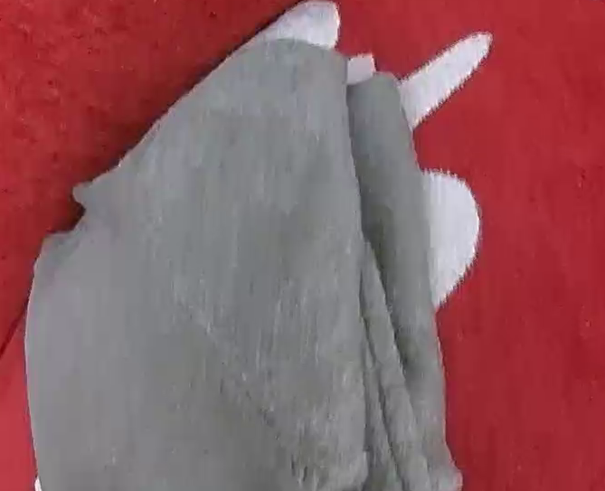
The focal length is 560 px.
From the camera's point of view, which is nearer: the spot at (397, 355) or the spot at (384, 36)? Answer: spot at (397, 355)
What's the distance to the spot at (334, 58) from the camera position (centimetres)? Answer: 20
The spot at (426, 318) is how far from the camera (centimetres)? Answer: 17
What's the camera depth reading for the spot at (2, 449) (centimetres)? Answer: 44
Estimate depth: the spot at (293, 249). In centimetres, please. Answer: 16
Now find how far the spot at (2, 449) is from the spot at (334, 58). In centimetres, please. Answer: 45
